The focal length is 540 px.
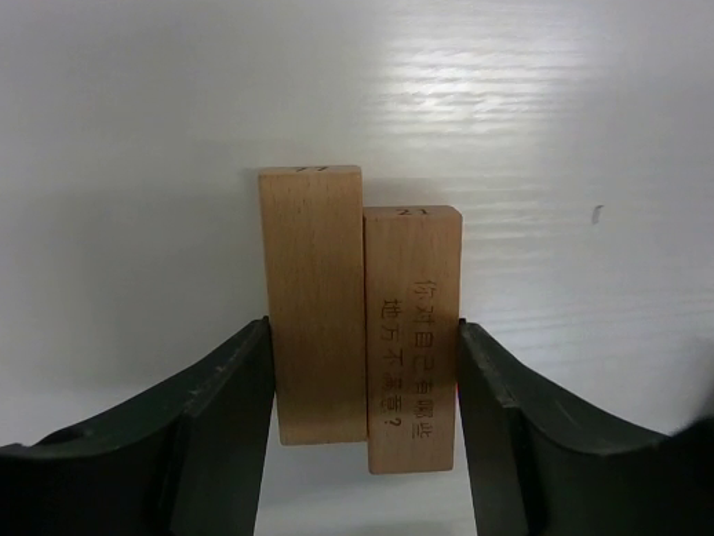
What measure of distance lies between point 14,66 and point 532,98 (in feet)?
0.418

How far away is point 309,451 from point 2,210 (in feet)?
0.350

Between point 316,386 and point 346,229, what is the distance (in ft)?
0.142

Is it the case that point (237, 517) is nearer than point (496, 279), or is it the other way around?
point (237, 517)

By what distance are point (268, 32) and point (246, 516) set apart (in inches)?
4.38

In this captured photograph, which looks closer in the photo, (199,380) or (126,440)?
(126,440)

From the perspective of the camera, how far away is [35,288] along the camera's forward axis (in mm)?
148

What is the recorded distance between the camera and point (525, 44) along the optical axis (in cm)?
13.5

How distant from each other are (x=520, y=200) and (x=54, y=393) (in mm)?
142

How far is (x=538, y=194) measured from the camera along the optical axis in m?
0.147

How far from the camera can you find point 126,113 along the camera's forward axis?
0.136 m

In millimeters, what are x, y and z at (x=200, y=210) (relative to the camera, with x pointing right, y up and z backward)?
(-41, 15, -144)

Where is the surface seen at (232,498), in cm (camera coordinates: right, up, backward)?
(-2.4, -4.5, -10.6)

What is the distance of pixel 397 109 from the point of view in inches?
5.45

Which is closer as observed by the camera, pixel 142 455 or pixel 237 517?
pixel 142 455

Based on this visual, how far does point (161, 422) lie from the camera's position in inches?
3.18

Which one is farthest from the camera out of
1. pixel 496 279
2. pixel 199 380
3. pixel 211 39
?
pixel 496 279

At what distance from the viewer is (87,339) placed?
15.3cm

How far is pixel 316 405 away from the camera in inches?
5.74

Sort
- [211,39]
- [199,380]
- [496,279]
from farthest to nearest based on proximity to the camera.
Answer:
[496,279], [211,39], [199,380]

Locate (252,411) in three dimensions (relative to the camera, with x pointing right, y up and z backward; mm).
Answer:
(-23, -32, -121)

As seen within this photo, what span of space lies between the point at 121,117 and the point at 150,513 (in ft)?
0.326

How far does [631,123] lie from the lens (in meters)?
0.142
